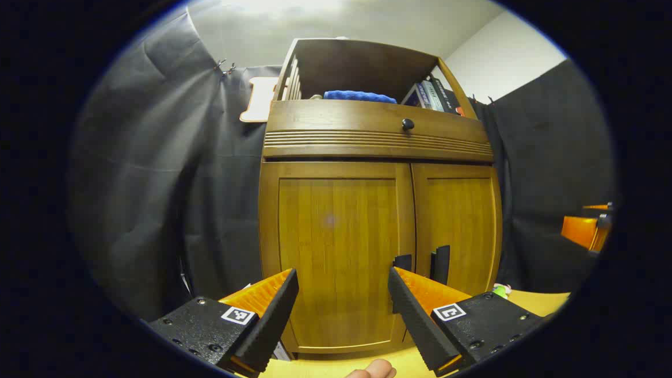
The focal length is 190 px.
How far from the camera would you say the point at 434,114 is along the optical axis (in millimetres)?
349

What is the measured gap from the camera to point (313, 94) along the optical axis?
2.354ft

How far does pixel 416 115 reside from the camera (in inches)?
13.55

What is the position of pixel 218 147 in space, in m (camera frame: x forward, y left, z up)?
(0.624, 0.483, 0.188)

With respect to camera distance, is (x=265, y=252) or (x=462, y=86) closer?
(x=265, y=252)

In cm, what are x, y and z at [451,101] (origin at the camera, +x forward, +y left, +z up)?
(46.5, -38.9, 33.4)

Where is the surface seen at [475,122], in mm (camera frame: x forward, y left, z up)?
(359, -376, 203)

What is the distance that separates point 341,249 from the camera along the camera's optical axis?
0.934 ft

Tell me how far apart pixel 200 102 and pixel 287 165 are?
25.15 inches

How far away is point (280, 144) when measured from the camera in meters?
0.303

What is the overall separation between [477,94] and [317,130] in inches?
54.14

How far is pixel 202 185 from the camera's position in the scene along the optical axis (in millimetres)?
555

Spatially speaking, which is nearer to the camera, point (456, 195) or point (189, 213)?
point (456, 195)

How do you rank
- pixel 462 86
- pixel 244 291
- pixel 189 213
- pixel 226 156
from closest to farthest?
pixel 244 291, pixel 189 213, pixel 226 156, pixel 462 86

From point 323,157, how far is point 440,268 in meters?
0.310

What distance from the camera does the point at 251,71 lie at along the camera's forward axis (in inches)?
27.10

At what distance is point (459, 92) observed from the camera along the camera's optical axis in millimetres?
417

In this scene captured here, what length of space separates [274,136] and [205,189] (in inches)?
18.69

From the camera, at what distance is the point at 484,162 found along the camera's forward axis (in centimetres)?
33.7

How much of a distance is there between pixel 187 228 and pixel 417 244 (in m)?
0.687

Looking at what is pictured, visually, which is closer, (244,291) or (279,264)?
(244,291)

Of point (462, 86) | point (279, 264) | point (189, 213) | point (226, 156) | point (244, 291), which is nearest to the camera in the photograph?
point (244, 291)

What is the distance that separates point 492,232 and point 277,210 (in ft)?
1.574
